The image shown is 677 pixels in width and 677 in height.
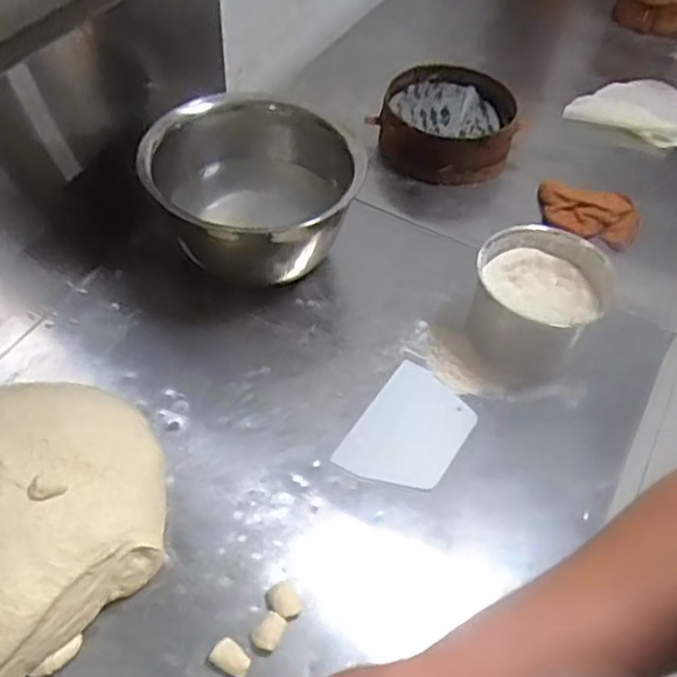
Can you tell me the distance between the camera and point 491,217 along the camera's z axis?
124.0 centimetres

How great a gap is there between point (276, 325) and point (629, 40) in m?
1.189

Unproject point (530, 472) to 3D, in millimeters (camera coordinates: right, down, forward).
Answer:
(241, 168, 849)

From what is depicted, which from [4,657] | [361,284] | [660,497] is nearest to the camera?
[660,497]

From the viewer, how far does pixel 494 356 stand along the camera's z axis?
931 mm

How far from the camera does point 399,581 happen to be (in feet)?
2.387

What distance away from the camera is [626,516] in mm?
393

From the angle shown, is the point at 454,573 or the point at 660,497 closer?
the point at 660,497

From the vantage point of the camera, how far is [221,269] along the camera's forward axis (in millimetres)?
969

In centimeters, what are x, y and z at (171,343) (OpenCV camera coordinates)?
(-22.6, 1.0, 95.3)

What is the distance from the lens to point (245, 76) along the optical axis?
52.34 inches

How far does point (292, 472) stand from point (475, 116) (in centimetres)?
78.3

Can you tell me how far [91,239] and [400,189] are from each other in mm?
510

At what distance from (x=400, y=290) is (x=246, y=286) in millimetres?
231

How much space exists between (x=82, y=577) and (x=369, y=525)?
30.8 cm

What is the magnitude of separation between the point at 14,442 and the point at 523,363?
61.8 centimetres

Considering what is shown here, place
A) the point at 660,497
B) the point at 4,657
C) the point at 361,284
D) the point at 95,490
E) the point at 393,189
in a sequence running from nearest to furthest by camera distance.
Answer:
1. the point at 660,497
2. the point at 4,657
3. the point at 95,490
4. the point at 361,284
5. the point at 393,189

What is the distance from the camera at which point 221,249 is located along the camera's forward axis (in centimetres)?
92.4

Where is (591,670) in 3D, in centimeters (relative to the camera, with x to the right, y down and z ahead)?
(13.7, 17.8, 35.1)

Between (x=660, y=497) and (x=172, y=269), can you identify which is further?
(x=172, y=269)

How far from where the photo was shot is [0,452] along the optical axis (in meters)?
0.702

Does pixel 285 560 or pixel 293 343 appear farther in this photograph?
pixel 293 343

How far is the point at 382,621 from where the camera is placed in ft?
2.259
